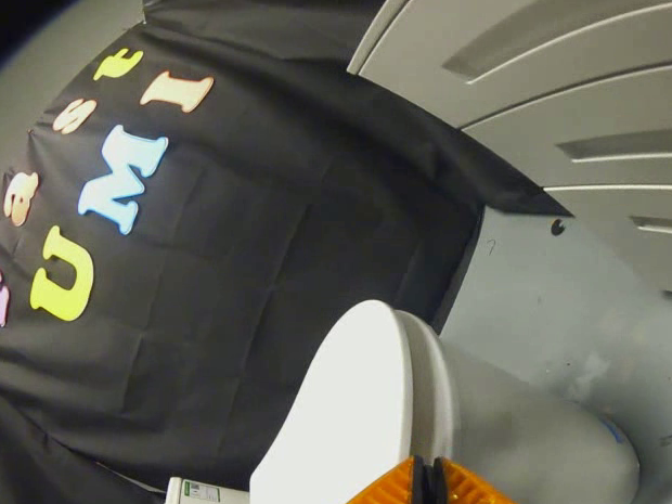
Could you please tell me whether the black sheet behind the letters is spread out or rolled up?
The black sheet is spread out, with some creases in it.
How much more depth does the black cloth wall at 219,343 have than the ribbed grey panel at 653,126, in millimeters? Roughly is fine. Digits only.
904
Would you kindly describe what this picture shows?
A tilted view shows colourful letters on a black sheet, with a smooth white rounded object below, grey ribbed panels to the right and orange gripper fingers at the bottom edge.
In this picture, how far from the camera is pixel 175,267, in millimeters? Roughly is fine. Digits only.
1049
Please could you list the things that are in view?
Colourful letters, black sheet, white rounded object, grey ribbed panels, orange gripper fingers
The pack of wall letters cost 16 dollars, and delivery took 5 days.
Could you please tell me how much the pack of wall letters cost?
The pack of wall letters cost 16 dollars.
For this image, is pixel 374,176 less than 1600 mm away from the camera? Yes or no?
Yes.
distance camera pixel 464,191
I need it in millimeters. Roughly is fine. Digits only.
1157
